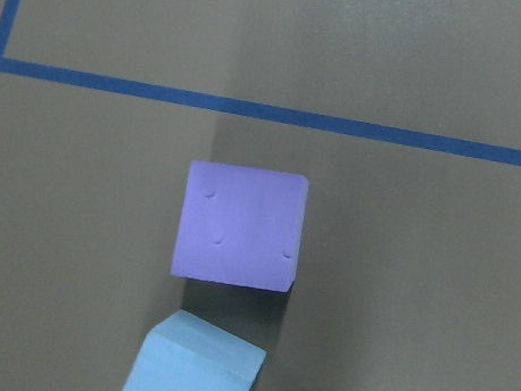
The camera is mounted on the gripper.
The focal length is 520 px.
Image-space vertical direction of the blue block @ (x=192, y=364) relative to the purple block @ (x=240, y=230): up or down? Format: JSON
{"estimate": "down"}
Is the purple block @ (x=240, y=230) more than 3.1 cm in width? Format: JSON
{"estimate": true}
